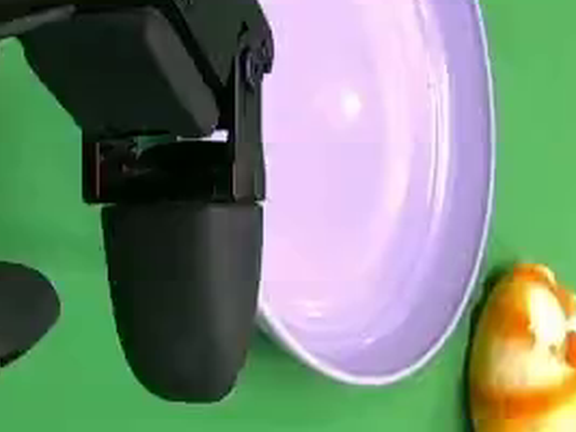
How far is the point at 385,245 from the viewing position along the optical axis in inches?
13.49

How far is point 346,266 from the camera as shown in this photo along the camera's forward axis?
1.049 feet

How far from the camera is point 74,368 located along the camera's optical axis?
0.219 metres

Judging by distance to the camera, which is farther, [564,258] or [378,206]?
[564,258]

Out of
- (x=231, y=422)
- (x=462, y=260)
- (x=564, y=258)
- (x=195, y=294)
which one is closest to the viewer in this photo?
(x=195, y=294)

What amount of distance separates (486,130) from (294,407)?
0.510 feet

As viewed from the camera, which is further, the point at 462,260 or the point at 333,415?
the point at 462,260

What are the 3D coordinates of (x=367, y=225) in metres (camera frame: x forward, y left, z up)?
(0.332, -0.029, -0.004)

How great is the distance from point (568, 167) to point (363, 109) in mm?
235

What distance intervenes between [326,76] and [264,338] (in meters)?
0.097

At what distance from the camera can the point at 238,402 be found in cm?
27.3

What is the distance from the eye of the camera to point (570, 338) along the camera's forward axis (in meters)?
0.447

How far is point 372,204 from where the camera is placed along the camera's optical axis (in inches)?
13.20

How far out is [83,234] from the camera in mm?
222

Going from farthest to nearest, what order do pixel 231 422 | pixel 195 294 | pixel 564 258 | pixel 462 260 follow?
pixel 564 258, pixel 462 260, pixel 231 422, pixel 195 294

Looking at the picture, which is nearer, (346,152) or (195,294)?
(195,294)

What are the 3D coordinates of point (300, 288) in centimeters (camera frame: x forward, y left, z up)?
(29.4, -0.4, -2.5)

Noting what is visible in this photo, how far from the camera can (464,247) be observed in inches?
14.50

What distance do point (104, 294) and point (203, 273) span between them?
0.109 m

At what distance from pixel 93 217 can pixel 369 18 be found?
15.7 centimetres

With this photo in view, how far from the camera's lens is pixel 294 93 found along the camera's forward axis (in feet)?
0.969

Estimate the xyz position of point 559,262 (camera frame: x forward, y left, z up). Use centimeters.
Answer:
(50.8, -15.0, -2.6)

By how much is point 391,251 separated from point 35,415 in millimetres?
177
